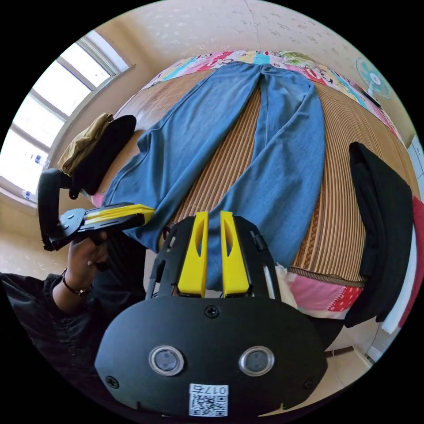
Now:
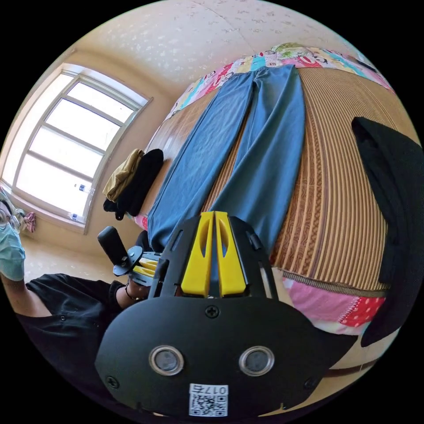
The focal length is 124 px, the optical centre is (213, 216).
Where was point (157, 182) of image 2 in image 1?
[124, 155]
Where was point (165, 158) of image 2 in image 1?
[137, 129]
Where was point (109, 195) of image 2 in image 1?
[65, 167]
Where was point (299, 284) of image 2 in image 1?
[301, 277]
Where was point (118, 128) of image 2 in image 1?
[88, 92]
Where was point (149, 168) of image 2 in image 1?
[116, 137]
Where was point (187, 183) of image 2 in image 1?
[168, 158]
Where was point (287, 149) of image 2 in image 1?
[292, 146]
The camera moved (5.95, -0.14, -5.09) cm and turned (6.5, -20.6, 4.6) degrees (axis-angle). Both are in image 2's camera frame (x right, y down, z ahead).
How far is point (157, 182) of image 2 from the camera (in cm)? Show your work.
Same point in image 1: (124, 155)
Lens distortion: too large to triangulate
Depth ≈ 48.5 cm
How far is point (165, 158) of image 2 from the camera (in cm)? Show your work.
Same point in image 1: (137, 129)
Lens distortion: too large to triangulate
Depth ≈ 51.3 cm
